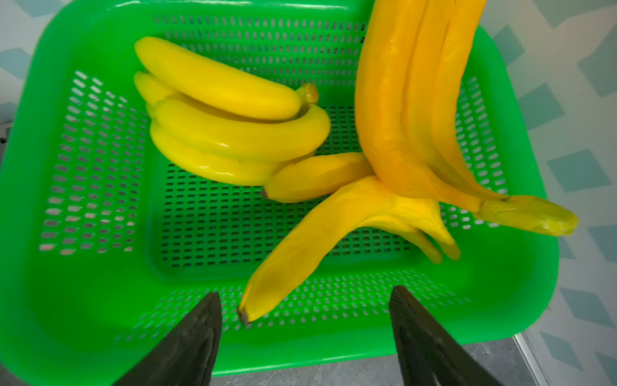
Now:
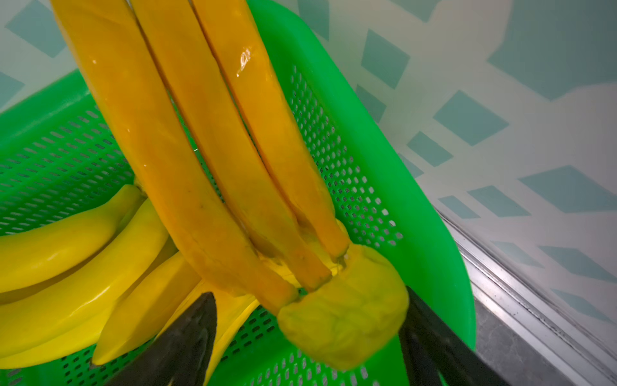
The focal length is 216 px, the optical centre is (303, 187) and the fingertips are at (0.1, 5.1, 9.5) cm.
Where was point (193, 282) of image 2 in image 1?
[344, 179]
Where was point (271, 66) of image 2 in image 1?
[465, 65]
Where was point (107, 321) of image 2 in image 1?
[274, 172]
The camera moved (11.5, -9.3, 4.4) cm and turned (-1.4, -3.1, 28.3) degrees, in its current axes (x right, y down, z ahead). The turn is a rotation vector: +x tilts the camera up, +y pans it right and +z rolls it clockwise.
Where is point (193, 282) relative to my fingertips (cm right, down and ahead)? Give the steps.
Same point in image 1: (344, 179)
Lens distortion: small
Without the rotation = (344, 179) rotated by (1.4, 3.1, -28.3) degrees = (346, 152)
Shift in x = 346 − 193 = 153 px
Pixels from centre = 346 − 303 = 43 px
Depth = (focal length × move right − pixels from centre × move ahead) / shift = (216 × 11.5 − 43 × 4.4) / 153 = (2484 − 189.2) / 153 = 2294.8 / 153 = 15.0 cm
Right of the camera ≈ -7.6 cm
Down from the camera ≈ 6.1 cm
Offset = (right, down, depth) − fingertips = (-7.6, 6.1, 15.0) − (0.1, 5.1, 9.5) = (-7.7, 1.0, 5.5) cm
Between the fingers? no
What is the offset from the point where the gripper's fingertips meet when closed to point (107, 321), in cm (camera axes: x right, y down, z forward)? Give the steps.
Same point in image 1: (274, 172)
Lens distortion: small
Without the rotation = (274, 172) rotated by (1.4, 3.1, -28.3) degrees = (280, 180)
Shift in x = 280 − 107 = 173 px
Pixels from centre = 280 − 303 = -23 px
Depth = (focal length × move right − pixels from centre × move ahead) / shift = (216 × 11.5 − (-23) × 4.4) / 173 = (2484 − (-101.2)) / 173 = 2585.2 / 173 = 14.9 cm
Right of the camera ≈ -13.5 cm
Down from the camera ≈ 8.7 cm
Offset = (right, down, depth) − fingertips = (-13.5, 8.7, 14.9) − (0.1, 5.1, 9.5) = (-13.6, 3.6, 5.4) cm
Between the fingers? no
